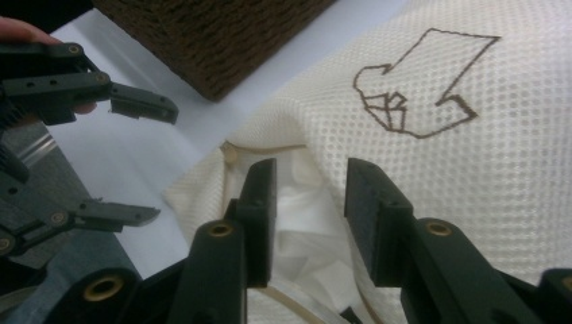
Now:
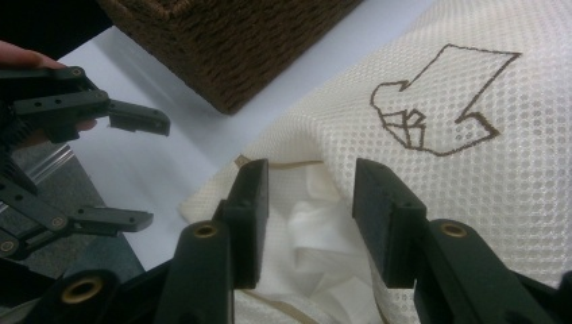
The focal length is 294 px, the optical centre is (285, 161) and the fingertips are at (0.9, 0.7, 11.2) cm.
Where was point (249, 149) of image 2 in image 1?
[234, 135]
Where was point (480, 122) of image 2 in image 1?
[460, 104]
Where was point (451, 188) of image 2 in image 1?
[430, 169]
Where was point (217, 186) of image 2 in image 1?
[203, 173]
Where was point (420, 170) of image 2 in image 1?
[400, 152]
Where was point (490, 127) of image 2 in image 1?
[468, 110]
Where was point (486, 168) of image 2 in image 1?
[464, 149]
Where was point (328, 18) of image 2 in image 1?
[316, 4]
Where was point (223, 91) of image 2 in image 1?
[208, 76]
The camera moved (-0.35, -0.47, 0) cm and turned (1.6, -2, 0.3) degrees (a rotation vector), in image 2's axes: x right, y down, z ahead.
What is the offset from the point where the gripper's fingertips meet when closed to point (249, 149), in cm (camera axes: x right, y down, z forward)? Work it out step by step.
In image 1: (234, 135)
Lens distortion: small
With the camera's turn undone = (234, 135) rotated by (-1.6, 2, -0.3) degrees = (244, 144)
Shift in x = 244 - 249 = -5 px, too small to triangulate
Estimated depth: about 22.2 cm
Right of the camera = (x - centre x) * depth / focal length = (249 - 285) * 22.2 / 294 = -2.7 cm
Down from the camera = (y - centre y) * depth / focal length = (149 - 161) * 22.2 / 294 = -0.9 cm
From the fingertips = (right, down, depth) - fingertips = (-2.7, -0.9, 22.2) - (0.9, 0.7, 11.2) = (-3.6, -1.6, 11.0) cm
Is that point where the fingertips would close? no
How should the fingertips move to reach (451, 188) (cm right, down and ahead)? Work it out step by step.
In image 1: (430, 169)
Lens distortion: small
With the camera's turn undone = (430, 169) rotated by (-1.6, 2, -0.3) degrees = (443, 177)
Shift in y = 177 - 188 = -11 px
Pixels from centre = 177 - 161 = 16 px
Depth = (focal length * move down - pixels from centre * move ahead) / shift = (294 * (-0.47) - 16 * 0) / (-11) = (-138.18 - 0) / (-11) = -138.18 / (-11) = 12.6 cm
Right of the camera = (x - centre x) * depth / focal length = (451 - 285) * 12.6 / 294 = 7.1 cm
Down from the camera = (y - centre y) * depth / focal length = (188 - 161) * 12.6 / 294 = 1.2 cm
From the fingertips = (right, down, depth) - fingertips = (7.1, 1.2, 12.6) - (0.9, 0.7, 11.2) = (6.2, 0.5, 1.4) cm
Is that point where the fingertips would close? no
